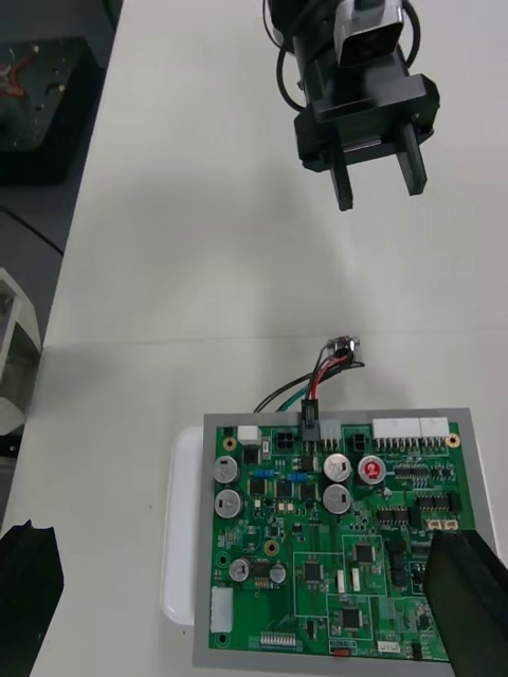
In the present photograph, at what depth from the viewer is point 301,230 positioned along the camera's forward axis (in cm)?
55.6

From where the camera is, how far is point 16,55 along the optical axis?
1823 millimetres

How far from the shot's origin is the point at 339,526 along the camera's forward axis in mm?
273

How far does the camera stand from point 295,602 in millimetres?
260

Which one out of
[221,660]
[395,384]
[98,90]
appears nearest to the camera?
[221,660]

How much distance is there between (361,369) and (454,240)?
21.0cm

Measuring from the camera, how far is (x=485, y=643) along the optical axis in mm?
76

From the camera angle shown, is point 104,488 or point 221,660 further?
point 104,488

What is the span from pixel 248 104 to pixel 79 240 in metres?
0.35

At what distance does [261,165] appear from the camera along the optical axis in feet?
2.01

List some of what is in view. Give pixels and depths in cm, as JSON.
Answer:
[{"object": "plug", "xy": [310, 417], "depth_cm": 28.7}]

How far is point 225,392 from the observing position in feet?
1.57

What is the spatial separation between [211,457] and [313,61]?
0.34 meters

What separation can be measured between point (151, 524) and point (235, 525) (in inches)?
7.43

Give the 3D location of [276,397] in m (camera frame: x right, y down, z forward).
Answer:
(0.032, 0.065, 0.468)

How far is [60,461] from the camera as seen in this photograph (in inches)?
18.74

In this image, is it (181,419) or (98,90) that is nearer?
(181,419)

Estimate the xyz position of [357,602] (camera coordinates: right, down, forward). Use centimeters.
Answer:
(6.7, 16.3, 25.5)
